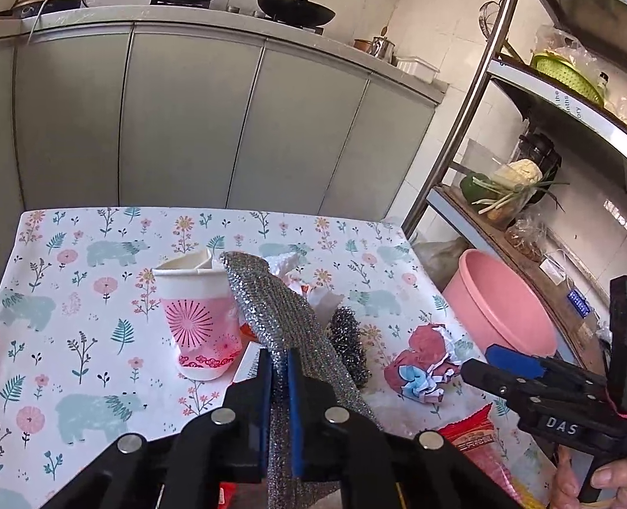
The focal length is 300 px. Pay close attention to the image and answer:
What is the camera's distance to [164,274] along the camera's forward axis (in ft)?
0.524

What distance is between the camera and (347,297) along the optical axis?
31.8cm

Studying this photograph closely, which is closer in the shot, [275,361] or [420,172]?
[275,361]

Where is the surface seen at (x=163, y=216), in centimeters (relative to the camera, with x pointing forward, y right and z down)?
(29.8, -16.1, -4.4)

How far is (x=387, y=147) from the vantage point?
118.1 cm

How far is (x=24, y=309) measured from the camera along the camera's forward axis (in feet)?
0.523

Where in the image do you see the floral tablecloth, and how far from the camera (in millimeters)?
[86,342], 171 millimeters

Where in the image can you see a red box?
(226, 503)

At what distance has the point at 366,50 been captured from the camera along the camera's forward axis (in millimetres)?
1174

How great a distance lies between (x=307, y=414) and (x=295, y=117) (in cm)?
102.0

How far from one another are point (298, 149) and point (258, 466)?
1.076 metres

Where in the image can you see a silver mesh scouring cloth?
(283,312)

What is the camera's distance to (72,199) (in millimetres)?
771

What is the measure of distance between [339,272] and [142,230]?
0.730 feet

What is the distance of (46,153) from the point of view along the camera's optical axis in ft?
2.066

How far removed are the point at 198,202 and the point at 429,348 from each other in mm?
970

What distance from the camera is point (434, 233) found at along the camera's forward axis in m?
1.194

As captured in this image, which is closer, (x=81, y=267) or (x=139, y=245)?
(x=81, y=267)

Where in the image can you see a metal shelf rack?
[469,111]

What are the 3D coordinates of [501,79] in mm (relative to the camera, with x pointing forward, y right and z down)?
(522, 452, -420)
